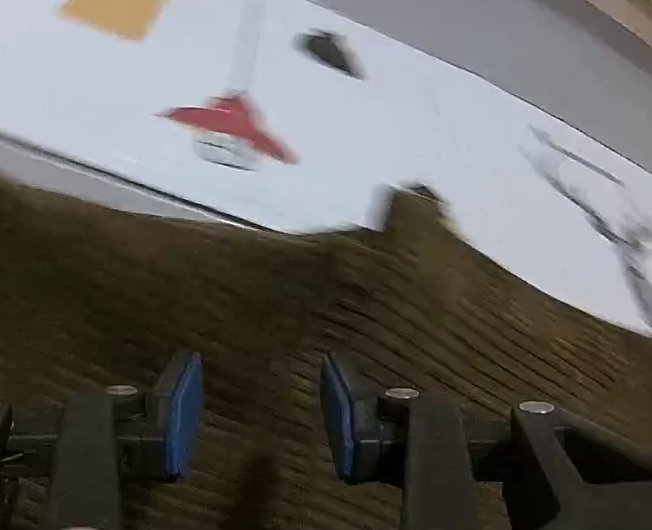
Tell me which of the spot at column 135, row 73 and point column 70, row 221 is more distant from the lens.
spot at column 135, row 73
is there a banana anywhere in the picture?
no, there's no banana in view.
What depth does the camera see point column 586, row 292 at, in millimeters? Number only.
419
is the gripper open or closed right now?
it's open, with a clear gap between the two fingers.
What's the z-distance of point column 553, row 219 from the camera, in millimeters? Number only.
465
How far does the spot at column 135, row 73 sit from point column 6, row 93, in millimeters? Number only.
83
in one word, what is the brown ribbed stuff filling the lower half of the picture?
fabric
